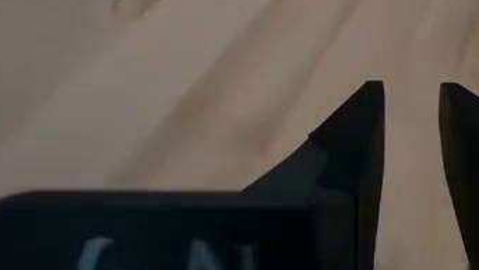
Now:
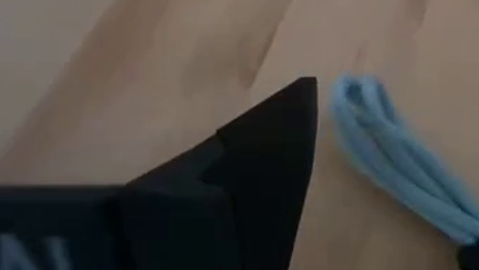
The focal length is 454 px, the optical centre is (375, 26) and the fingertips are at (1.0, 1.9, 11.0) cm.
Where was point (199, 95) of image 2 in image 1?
[234, 152]
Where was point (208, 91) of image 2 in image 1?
[239, 152]
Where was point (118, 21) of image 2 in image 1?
[197, 94]
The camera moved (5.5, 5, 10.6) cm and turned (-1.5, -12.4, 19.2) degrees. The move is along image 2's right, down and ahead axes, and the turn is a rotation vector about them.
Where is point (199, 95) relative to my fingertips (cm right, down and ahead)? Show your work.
Same point in image 1: (234, 152)
Lens distortion: small
With the camera's turn undone = (234, 152) rotated by (1.5, 12.4, -19.2) degrees = (380, 157)
Parallax in x = 380 - 199 = 181 px
Pixels from centre = 380 - 375 = 5 px
Depth = (focal length × move right - pixels from centre × move ahead) / parallax = (454 × 5.5 - 5 × 10.6) / 181 = (2497 - 53) / 181 = 2444 / 181 = 13.5 cm
Right of the camera = (x - centre x) × depth / focal length = (199 - 375) × 13.5 / 454 = -5.2 cm
Down from the camera = (y - centre y) × depth / focal length = (95 - 26) × 13.5 / 454 = 2.1 cm
Offset = (right, down, depth) - fingertips = (-5.2, 2.1, 13.5) - (1.0, 1.9, 11.0) = (-6.2, 0.2, 2.5) cm
If I closed now, would that point be between the fingertips? no
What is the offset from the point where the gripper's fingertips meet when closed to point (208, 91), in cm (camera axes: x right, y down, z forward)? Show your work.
Same point in image 1: (239, 152)
Lens distortion: small
With the camera's turn undone = (239, 152) rotated by (1.5, 12.4, -19.2) degrees = (384, 156)
Parallax in x = 384 - 208 = 176 px
Pixels from centre = 384 - 375 = 9 px
Depth = (focal length × move right - pixels from centre × move ahead) / parallax = (454 × 5.5 - 9 × 10.6) / 176 = (2497 - 95.4) / 176 = 2401.6 / 176 = 13.6 cm
Right of the camera = (x - centre x) × depth / focal length = (208 - 375) × 13.6 / 454 = -5.0 cm
Down from the camera = (y - centre y) × depth / focal length = (91 - 26) × 13.6 / 454 = 1.9 cm
Offset = (right, down, depth) - fingertips = (-5.0, 1.9, 13.6) - (1.0, 1.9, 11.0) = (-6.0, 0.0, 2.6) cm
If I closed now, would that point be between the fingertips? no
